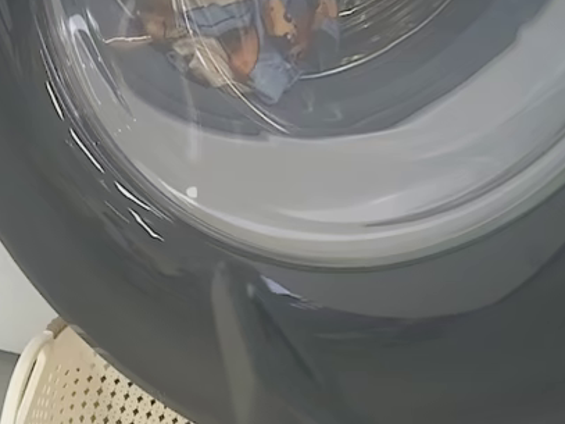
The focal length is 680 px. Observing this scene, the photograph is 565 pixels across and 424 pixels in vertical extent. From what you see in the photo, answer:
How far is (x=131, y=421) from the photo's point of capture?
57.8cm

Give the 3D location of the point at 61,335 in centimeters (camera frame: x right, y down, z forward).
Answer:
(-16.1, 9.4, 48.4)

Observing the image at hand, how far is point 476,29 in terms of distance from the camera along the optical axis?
0.46 m

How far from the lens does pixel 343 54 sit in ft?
1.60

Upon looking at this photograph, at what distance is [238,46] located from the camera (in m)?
0.48

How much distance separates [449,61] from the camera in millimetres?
466

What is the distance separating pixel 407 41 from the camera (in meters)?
0.47

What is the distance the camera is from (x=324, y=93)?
0.48m

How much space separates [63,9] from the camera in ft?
1.31

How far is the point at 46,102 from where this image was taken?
1.245 feet
